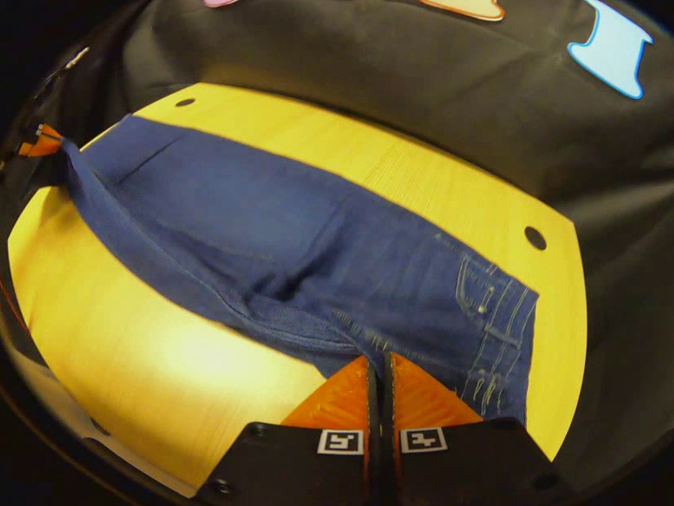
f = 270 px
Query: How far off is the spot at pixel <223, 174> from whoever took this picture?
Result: It's 354 mm away.
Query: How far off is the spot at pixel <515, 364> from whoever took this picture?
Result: It's 239 mm away.
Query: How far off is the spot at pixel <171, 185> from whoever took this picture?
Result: It's 333 mm away.
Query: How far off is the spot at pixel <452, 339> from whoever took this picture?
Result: It's 259 mm away.
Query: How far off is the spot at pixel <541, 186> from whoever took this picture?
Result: It's 431 mm away.
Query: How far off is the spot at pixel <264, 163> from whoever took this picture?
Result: It's 376 mm away.
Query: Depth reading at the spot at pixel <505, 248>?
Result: That's 373 mm.
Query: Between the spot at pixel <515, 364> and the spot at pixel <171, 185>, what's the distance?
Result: 552 mm or so.
